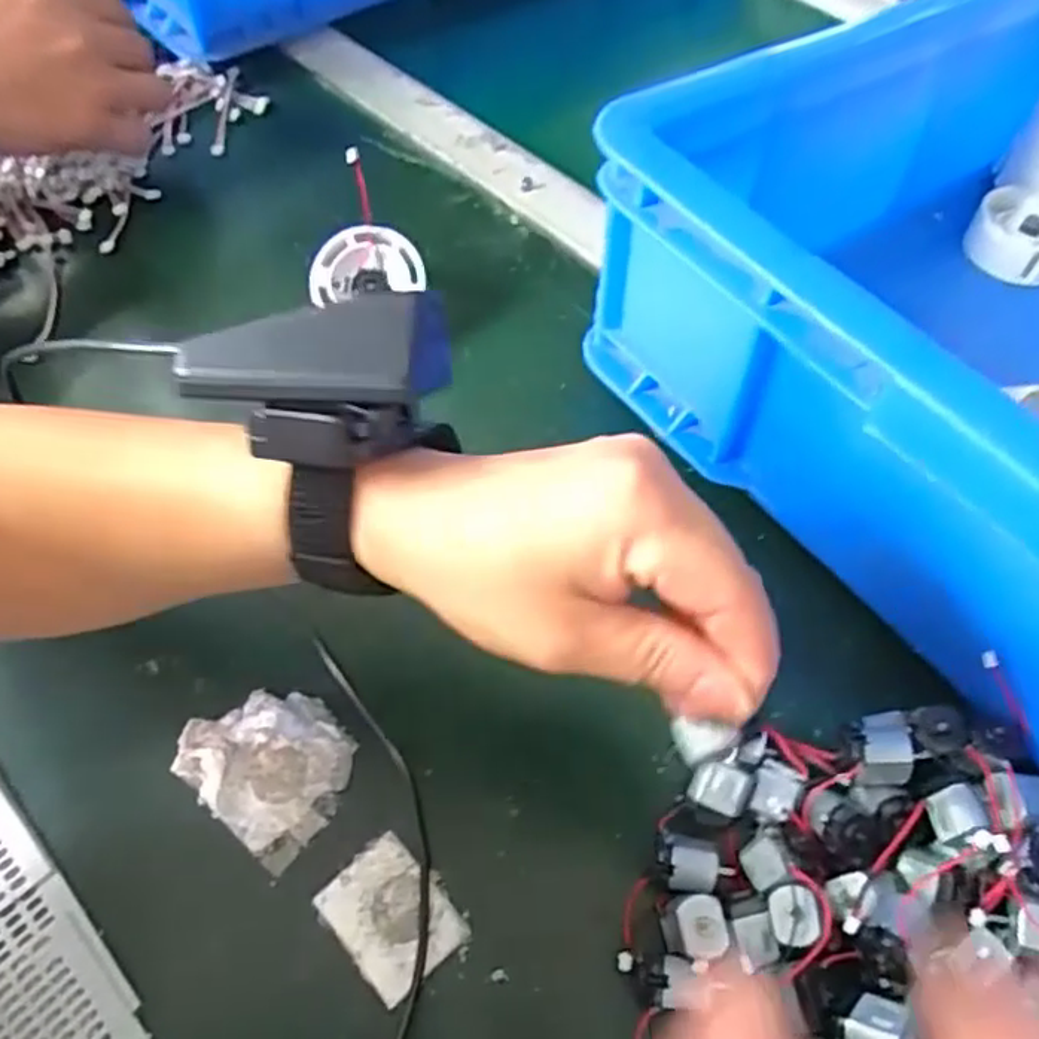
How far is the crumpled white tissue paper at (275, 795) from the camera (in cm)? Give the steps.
Opposite edges: (189, 720), (310, 840)
Actual span ≈ 6.6 cm
Span in pixels = √((310 - 189)² + (840 - 720)²) = 170 px
Focal length ≈ 870 px
Depth = focal length · actual span / span in pixels = 870 · 6.6 / 170 = 33.8 cm
